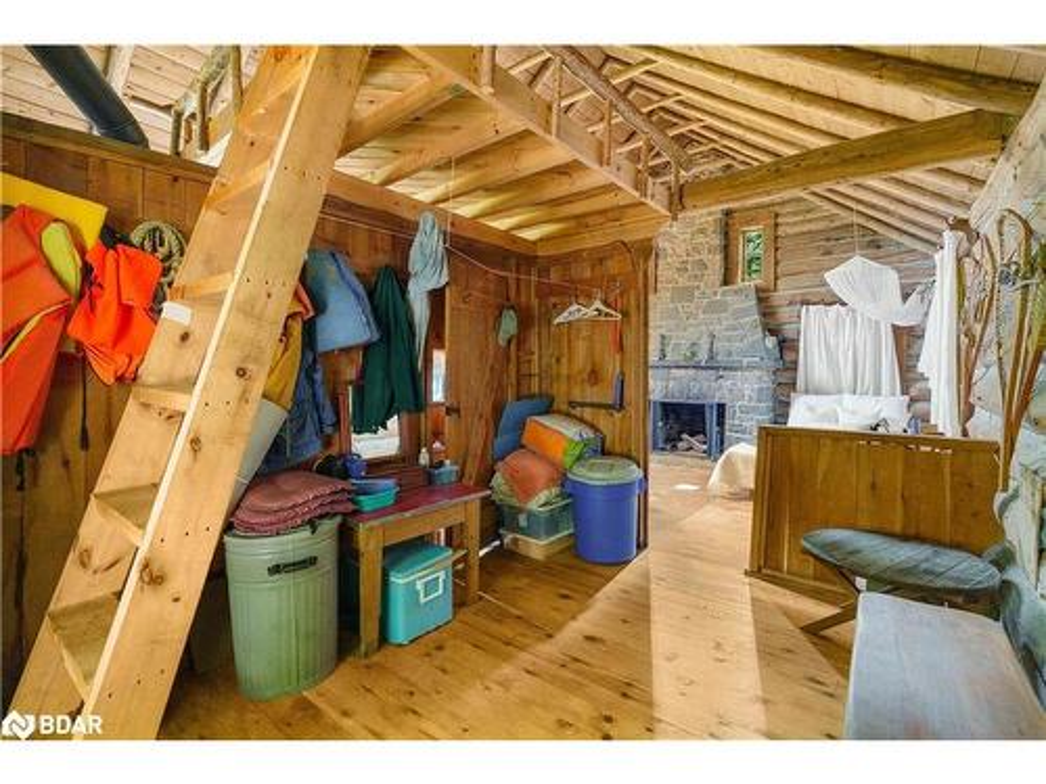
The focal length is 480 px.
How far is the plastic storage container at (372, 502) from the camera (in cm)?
223.8
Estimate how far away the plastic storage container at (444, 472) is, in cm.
283.6
